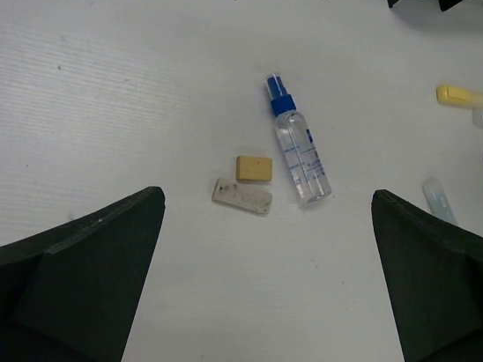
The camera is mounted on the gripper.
the yellow-tan eraser at (x=253, y=168) real width = 0.8 inches
physical length of the yellow-tan eraser at (x=253, y=168) = 1.3 inches
farther one between the yellow highlighter at (x=449, y=95) and the yellow-tan eraser at (x=253, y=168) = the yellow highlighter
